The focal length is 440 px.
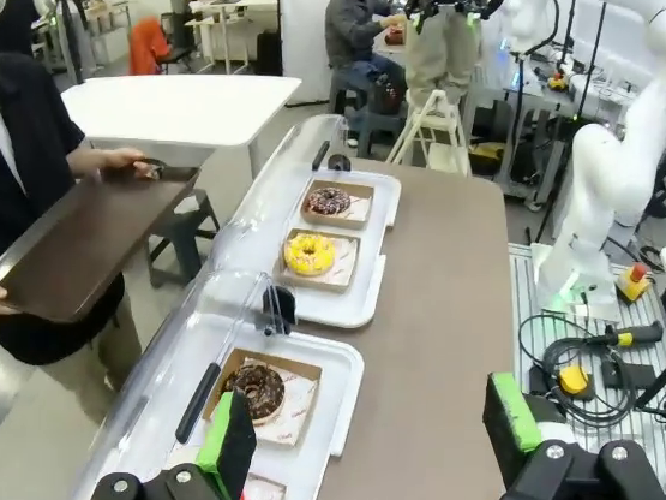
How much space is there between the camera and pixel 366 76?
3.060 metres

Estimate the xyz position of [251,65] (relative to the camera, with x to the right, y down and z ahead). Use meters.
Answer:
(-1.029, -2.363, 5.183)

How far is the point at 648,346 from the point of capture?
90.2 centimetres

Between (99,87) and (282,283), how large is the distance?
4.988 ft

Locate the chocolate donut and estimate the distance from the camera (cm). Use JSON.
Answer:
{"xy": [258, 391], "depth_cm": 61.0}

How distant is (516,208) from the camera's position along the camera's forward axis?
2961 millimetres

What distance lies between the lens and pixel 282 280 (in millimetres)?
808

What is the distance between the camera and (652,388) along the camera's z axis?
74.6cm

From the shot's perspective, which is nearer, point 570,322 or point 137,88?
point 570,322

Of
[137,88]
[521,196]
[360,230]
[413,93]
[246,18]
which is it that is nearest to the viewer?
[360,230]

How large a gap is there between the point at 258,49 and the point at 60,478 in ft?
16.565

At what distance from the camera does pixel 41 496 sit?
45.74 inches

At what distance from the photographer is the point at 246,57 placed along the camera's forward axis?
5.134 meters

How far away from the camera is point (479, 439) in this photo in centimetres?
60.2

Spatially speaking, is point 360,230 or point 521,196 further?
point 521,196

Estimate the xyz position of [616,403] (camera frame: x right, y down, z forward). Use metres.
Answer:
(0.632, 0.332, 0.784)

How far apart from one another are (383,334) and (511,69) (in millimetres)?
2790

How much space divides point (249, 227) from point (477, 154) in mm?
2649
